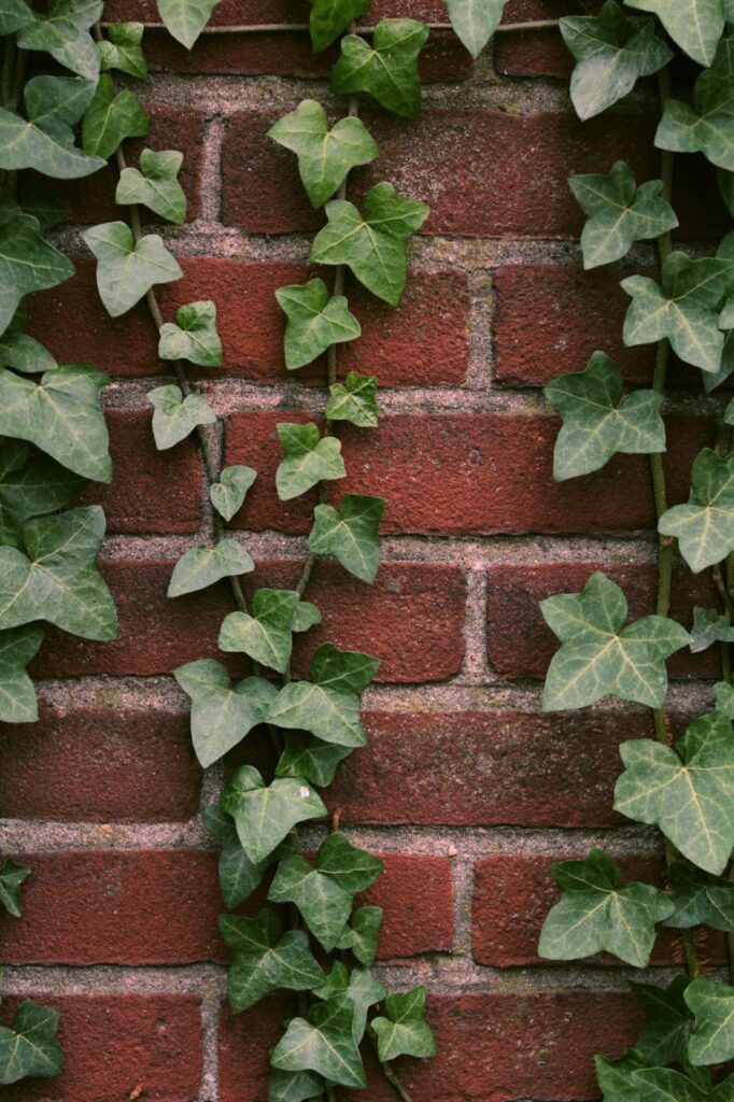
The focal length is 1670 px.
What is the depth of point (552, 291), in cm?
75.9
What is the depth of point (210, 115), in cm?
75.4
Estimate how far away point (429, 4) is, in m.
0.750
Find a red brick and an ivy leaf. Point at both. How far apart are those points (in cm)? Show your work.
Red brick: at (463, 474), depth ≈ 76.3 cm
Ivy leaf: at (606, 649), depth ≈ 73.7 cm
Gap in the image plane ≈ 10.0 cm
Depth gap = 76.3 - 73.7 = 2.6 cm
Total distance = sqrt(gap in the image plane^2 + depth gap^2) = sqrt(10.0^2 + 2.6^2) = 10.3 cm
